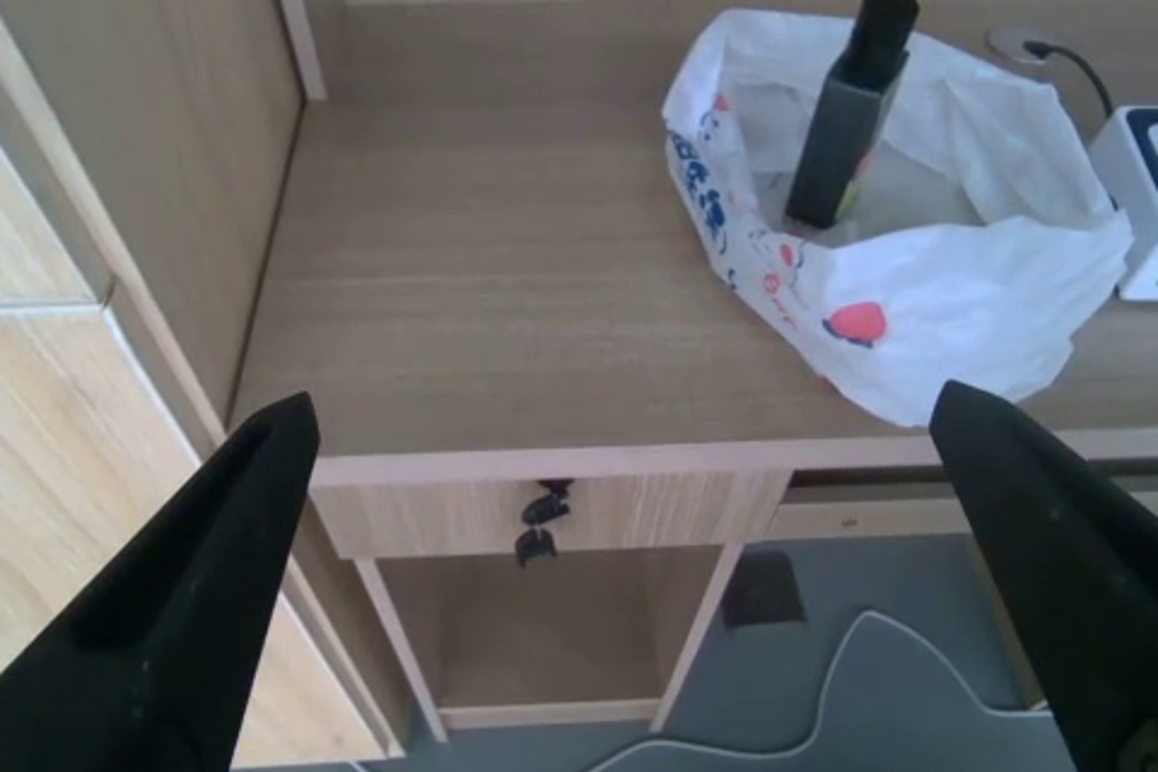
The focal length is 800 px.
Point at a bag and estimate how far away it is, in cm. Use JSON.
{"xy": [942, 290], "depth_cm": 37.2}
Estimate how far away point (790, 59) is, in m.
0.548
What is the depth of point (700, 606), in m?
0.700
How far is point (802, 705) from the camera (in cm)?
105.6
